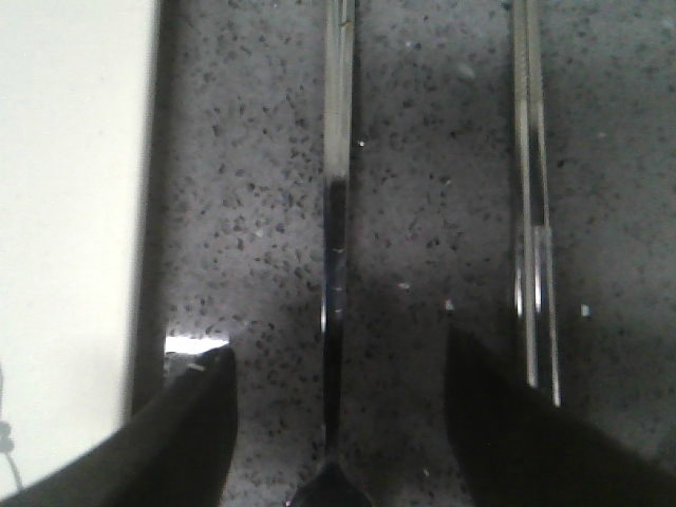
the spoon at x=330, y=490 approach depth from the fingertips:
0.6 centimeters
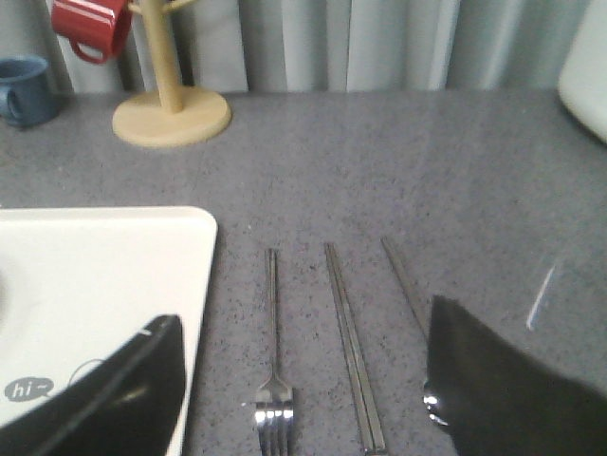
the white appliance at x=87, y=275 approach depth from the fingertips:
25.6 centimeters
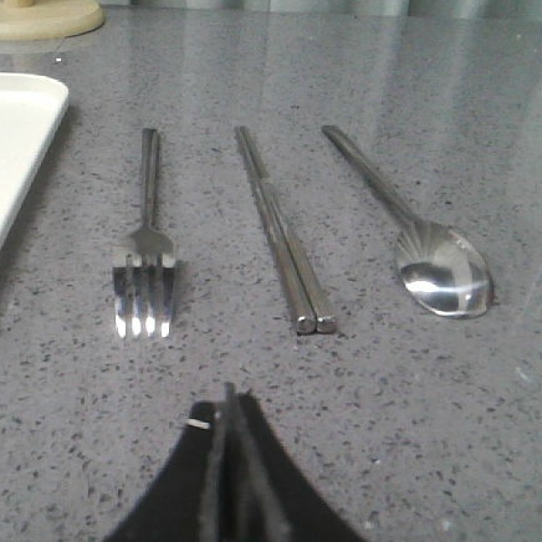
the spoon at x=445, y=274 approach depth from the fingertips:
13.3 centimeters
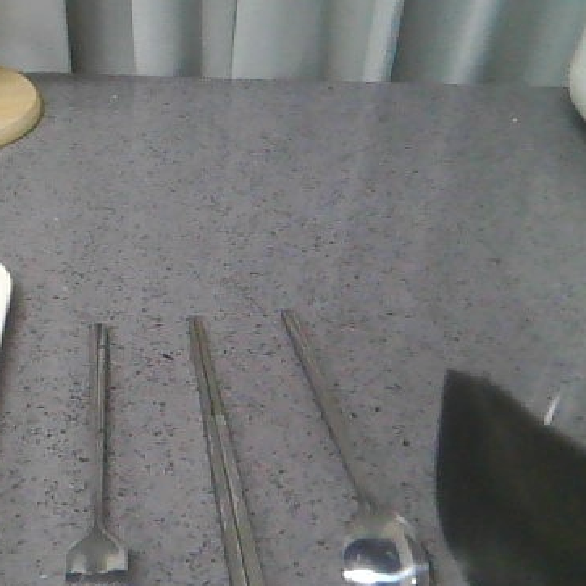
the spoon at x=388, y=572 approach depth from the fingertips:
15.8 centimeters
